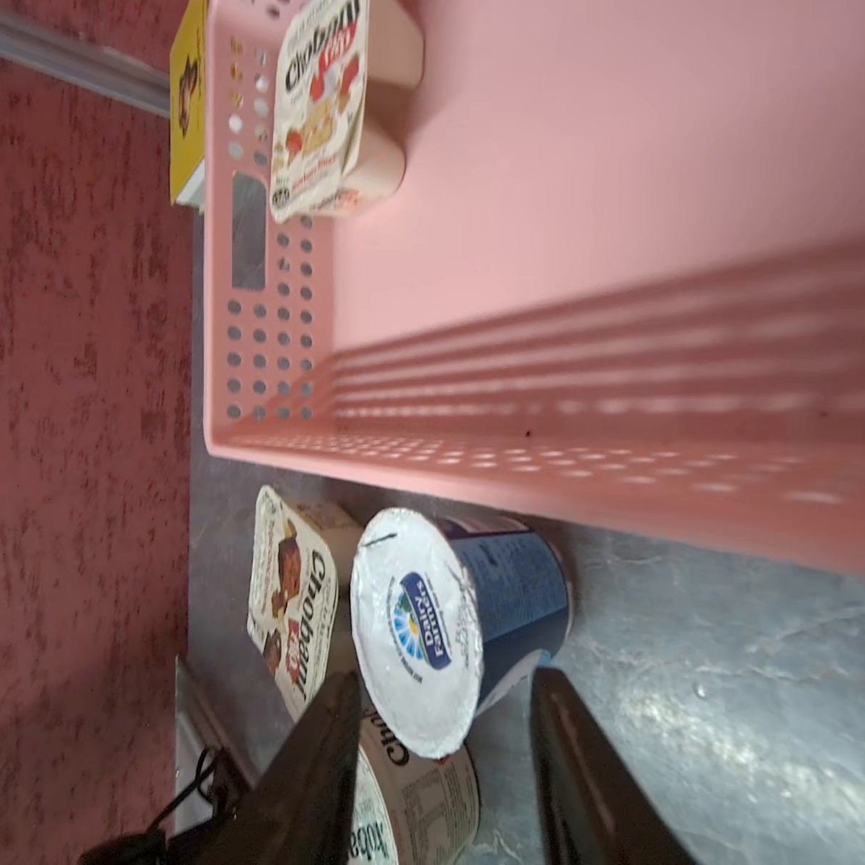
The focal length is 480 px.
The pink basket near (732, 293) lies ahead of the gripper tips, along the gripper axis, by 8 cm.
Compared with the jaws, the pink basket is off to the right.
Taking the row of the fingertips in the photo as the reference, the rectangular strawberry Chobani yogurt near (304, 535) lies above it.
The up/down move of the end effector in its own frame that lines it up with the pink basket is 6 cm up.
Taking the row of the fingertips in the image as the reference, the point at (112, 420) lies above it.
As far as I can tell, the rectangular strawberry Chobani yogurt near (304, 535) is 28 cm from the camera.
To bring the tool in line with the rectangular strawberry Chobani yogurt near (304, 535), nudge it left.
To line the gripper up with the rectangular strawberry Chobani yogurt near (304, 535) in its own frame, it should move 8 cm left and 9 cm down.
